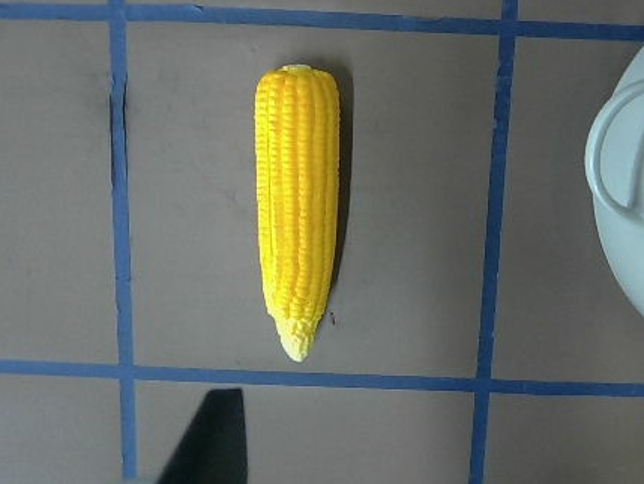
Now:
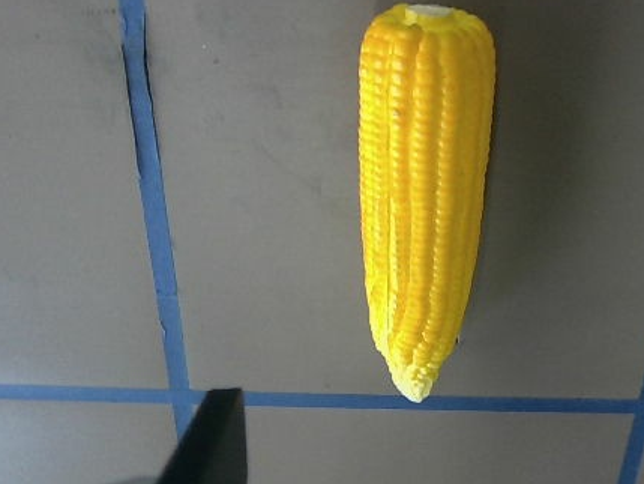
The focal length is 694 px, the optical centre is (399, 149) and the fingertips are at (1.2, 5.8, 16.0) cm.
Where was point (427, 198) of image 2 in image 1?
[293, 182]
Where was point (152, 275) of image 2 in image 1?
[113, 265]
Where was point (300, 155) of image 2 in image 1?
[222, 173]
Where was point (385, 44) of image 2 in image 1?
[266, 83]
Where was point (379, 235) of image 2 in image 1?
[265, 213]
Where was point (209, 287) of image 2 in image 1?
[154, 275]
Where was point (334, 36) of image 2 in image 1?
[245, 92]
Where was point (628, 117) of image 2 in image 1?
[438, 149]
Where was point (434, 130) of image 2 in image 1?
[296, 134]
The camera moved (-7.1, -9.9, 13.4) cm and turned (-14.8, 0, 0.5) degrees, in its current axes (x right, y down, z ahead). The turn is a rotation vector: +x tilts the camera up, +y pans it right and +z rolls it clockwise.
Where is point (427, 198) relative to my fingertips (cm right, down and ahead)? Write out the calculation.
Match in image 1: (293, 182)
Lens distortion: small
Corrected for the turn = (293, 182) rotated by (14.8, 0, -0.5) degrees = (290, 1)
Shift in y = 1 - 198 = -197 px
Pixels from centre = 1 - 149 = -148 px
Depth = (focal length * move down - pixels from centre * move ahead) / shift = (694 * (-9.9) - (-148) * 13.4) / (-197) = (-6870.6 - (-1983.2)) / (-197) = -4887.4 / (-197) = 24.8 cm
Right of the camera = (x - centre x) * depth / focal length = (427 - 399) * 24.8 / 694 = 1.0 cm
Down from the camera = (y - centre y) * depth / focal length = (198 - 149) * 24.8 / 694 = 1.8 cm
From the fingertips = (right, down, depth) - fingertips = (1.0, 1.8, 24.8) - (1.2, 5.8, 16.0) = (-0.2, -4.0, 8.8) cm
Between the fingers? no
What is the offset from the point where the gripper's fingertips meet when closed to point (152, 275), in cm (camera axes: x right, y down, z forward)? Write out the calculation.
Match in image 1: (113, 265)
Lens distortion: small
Corrected for the turn = (113, 265) rotated by (14.8, 0, -0.5) degrees = (116, 87)
Shift in y = 87 - 275 = -188 px
Pixels from centre = 87 - 149 = -62 px
Depth = (focal length * move down - pixels from centre * move ahead) / shift = (694 * (-9.9) - (-62) * 13.4) / (-188) = (-6870.6 - (-830.8)) / (-188) = -6039.8 / (-188) = 32.1 cm
Right of the camera = (x - centre x) * depth / focal length = (152 - 399) * 32.1 / 694 = -11.4 cm
Down from the camera = (y - centre y) * depth / focal length = (275 - 149) * 32.1 / 694 = 5.8 cm
From the fingertips = (right, down, depth) - fingertips = (-11.4, 5.8, 32.1) - (1.2, 5.8, 16.0) = (-12.6, 0.0, 16.1) cm
Between the fingers? no
